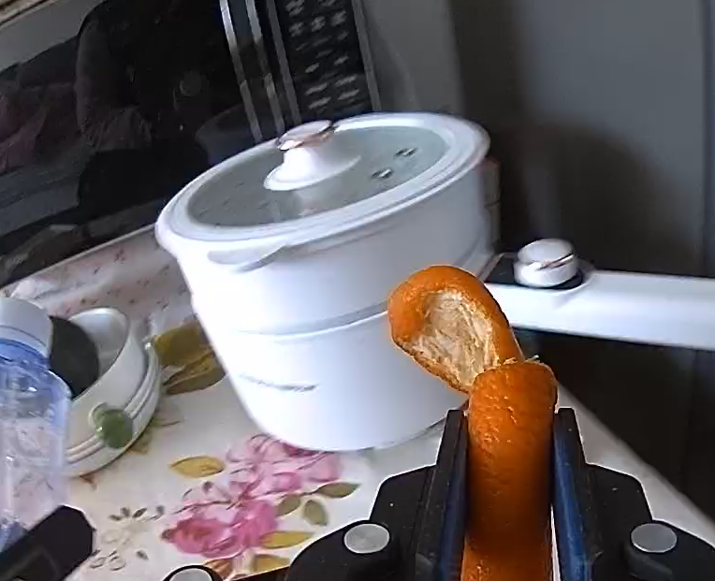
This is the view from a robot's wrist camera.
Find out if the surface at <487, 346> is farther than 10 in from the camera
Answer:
No.
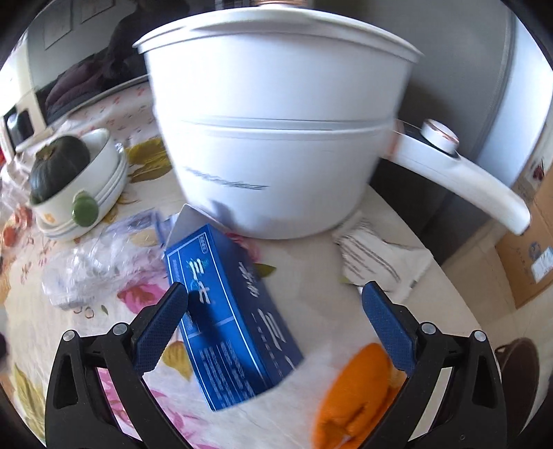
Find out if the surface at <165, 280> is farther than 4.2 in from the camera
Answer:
Yes.
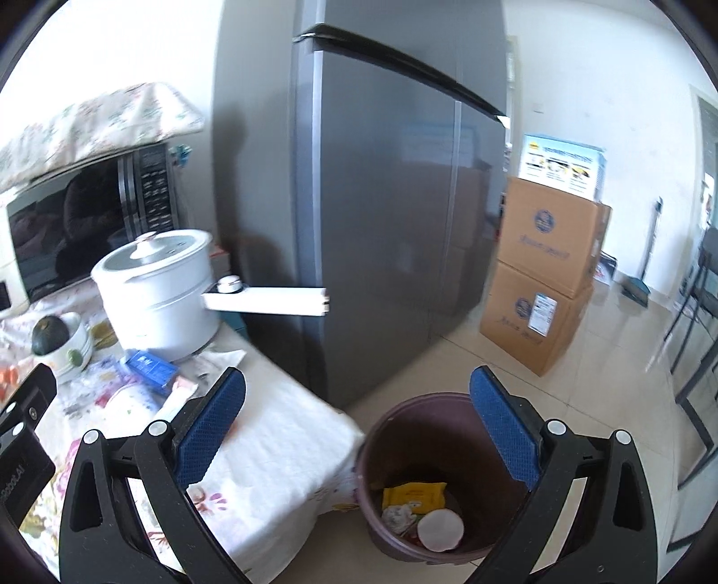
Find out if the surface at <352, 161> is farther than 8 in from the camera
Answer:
Yes.
